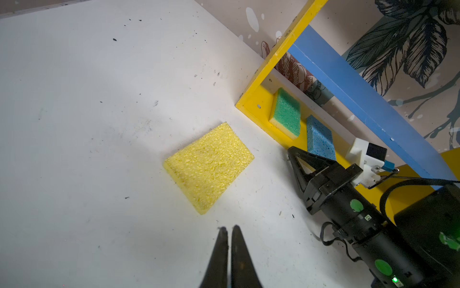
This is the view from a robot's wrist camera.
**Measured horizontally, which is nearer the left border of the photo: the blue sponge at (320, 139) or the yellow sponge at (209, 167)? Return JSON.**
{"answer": "the yellow sponge"}

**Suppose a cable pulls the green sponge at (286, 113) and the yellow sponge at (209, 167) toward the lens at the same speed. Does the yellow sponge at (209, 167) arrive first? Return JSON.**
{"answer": "yes"}

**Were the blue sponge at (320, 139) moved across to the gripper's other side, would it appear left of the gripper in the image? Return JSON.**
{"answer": "yes"}

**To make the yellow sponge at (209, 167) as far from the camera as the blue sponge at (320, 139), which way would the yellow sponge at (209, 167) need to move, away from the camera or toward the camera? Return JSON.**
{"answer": "away from the camera"}

